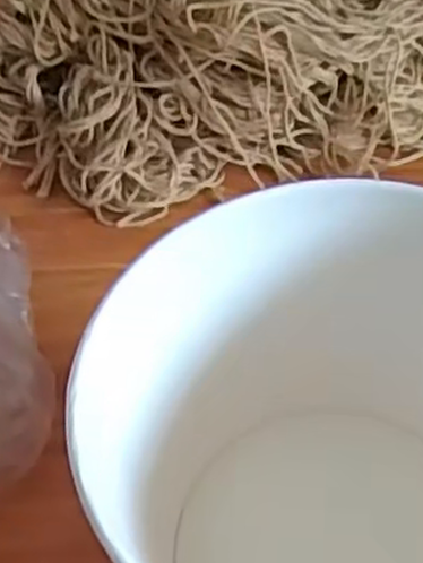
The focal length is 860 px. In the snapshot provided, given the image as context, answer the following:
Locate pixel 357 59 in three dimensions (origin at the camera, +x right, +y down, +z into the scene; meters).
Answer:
(0.076, -0.115, 0.457)

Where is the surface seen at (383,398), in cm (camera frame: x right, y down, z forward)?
(6.8, 4.6, 33.5)

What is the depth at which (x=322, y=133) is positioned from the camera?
0.476 metres

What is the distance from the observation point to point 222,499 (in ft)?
1.145

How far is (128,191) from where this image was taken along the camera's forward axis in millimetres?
467

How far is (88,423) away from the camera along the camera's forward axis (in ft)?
0.822

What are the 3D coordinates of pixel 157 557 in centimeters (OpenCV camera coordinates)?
(-2.2, 11.3, 34.8)

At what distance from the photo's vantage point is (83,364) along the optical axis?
25.8cm

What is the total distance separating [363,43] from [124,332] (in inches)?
10.07

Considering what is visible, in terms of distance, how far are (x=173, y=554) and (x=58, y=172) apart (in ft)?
0.755

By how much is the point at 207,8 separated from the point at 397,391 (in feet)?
0.713

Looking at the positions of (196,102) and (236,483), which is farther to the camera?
(196,102)

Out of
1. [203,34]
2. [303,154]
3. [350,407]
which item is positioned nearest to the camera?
[350,407]

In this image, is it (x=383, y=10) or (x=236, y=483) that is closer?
(x=236, y=483)

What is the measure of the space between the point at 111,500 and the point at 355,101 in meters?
0.300

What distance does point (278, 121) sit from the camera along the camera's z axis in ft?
1.530

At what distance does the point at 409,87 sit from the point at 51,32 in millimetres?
196

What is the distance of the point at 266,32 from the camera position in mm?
435

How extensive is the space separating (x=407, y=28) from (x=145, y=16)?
139mm

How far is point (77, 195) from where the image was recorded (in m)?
0.469

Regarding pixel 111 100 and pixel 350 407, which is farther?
pixel 111 100

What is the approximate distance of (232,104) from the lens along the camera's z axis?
46.4cm

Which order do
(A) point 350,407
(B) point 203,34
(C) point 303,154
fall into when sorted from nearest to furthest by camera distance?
(A) point 350,407 → (B) point 203,34 → (C) point 303,154
